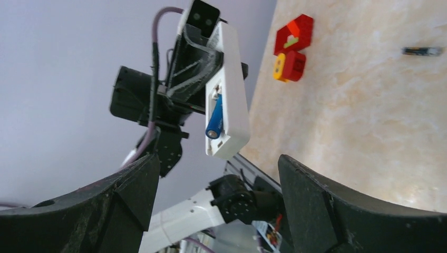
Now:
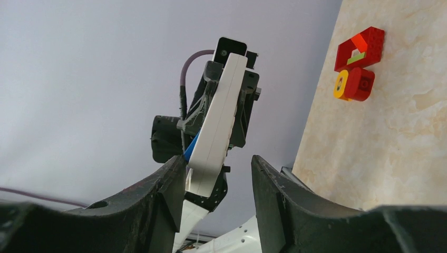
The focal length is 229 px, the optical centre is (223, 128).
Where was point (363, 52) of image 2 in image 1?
[297, 38]
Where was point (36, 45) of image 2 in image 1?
out of view
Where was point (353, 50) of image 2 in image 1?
[288, 36]
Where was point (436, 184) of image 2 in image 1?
[350, 145]
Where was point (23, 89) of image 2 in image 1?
out of view
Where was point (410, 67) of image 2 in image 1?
[333, 49]
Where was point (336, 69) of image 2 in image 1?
[274, 53]
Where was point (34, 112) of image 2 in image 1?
out of view
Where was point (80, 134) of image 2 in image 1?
[1, 123]
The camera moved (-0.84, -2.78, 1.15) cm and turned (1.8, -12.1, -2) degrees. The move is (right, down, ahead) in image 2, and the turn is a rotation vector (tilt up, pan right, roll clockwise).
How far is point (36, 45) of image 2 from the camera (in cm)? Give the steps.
Same point in image 1: out of view, so can't triangulate
Estimated depth ≈ 60.9 cm
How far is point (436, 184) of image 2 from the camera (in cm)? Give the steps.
Same point in image 1: (350, 145)
Lens distortion: small
With the camera's turn undone = (350, 145) rotated by (-1.8, 12.1, 2) degrees = (422, 162)
Disparity in y = 162 − 184 = -22 px
Pixels from centre = 162 − 128 = 34 px
Depth = (focal length × move down − pixels from centre × move ahead) ÷ disparity = (229 × (-2.78) − 34 × 1.15) ÷ (-22) = (-636.62 − 39.1) ÷ (-22) = -675.72 ÷ (-22) = 30.7 cm
